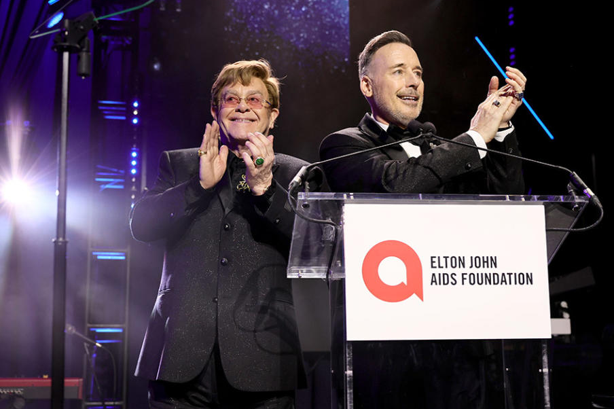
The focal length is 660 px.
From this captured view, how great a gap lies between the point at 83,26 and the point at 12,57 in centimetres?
400

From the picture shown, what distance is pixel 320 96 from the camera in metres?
4.93

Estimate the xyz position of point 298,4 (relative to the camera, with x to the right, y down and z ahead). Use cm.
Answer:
(-6, -147, 487)

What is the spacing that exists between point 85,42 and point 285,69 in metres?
2.86

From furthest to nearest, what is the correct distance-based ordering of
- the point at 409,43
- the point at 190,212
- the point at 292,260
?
the point at 409,43 → the point at 190,212 → the point at 292,260

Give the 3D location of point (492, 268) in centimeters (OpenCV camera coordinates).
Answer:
(40, 14, 145)

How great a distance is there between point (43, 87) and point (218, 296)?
486cm

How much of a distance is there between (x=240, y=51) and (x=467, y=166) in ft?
10.6

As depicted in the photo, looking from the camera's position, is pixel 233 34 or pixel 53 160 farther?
pixel 53 160

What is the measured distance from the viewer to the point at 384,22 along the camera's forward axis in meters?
4.77

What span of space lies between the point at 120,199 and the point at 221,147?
3488mm

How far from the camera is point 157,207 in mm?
1941

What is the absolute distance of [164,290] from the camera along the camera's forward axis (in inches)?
75.2

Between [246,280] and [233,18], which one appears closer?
[246,280]

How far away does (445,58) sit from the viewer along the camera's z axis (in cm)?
472

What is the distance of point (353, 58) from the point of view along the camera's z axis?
4916mm

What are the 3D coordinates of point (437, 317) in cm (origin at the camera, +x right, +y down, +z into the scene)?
(27, 24, 139)

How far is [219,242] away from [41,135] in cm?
473

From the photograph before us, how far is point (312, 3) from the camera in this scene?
16.0ft

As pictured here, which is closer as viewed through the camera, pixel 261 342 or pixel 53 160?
pixel 261 342

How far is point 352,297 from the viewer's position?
136cm

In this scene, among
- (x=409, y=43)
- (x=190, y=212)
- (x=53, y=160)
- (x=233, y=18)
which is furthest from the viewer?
(x=53, y=160)

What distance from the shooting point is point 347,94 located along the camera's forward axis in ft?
16.2
